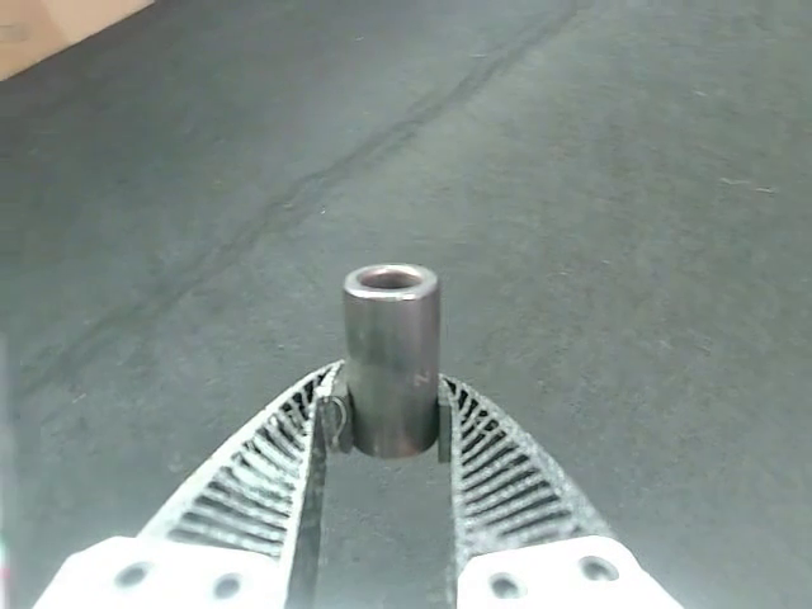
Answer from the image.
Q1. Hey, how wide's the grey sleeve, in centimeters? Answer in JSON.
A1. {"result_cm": 1.9}

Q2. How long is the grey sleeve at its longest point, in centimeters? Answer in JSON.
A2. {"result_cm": 4.1}

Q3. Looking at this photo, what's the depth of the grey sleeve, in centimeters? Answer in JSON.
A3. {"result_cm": 11.2}

